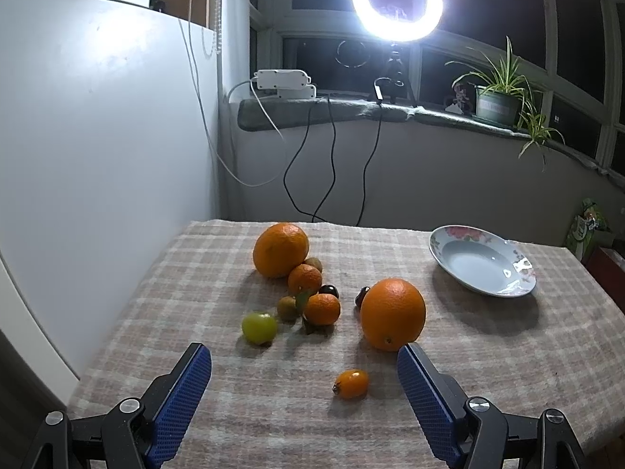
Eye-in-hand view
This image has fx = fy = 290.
[request] From the camera's view, which way should the green fruit near (x=258, y=326) be slid if it is meant to get closer to the big orange near (x=392, y=312) sideways: right or left?
[reply] right
[request] Which edge should a side-to-side scan start from, right or left, if the green fruit near (x=258, y=326) is meant to come after the big orange near (x=392, y=312)?
[reply] right
